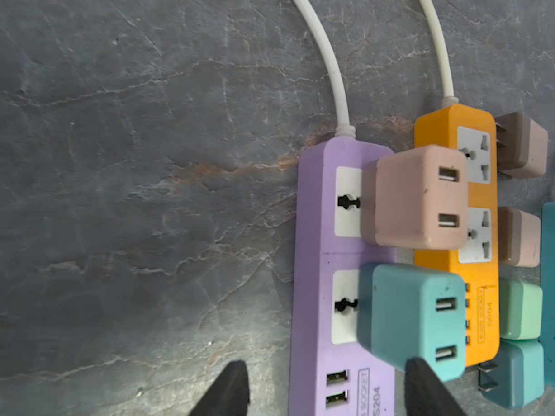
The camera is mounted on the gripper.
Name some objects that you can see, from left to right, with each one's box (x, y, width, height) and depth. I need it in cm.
teal USB charger: [358, 264, 108, 117], 12.7 cm
orange power strip: [414, 104, 85, 262], 20.5 cm
teal USB charger: [479, 339, 66, 70], 22.2 cm
light green charger: [499, 278, 44, 62], 22.8 cm

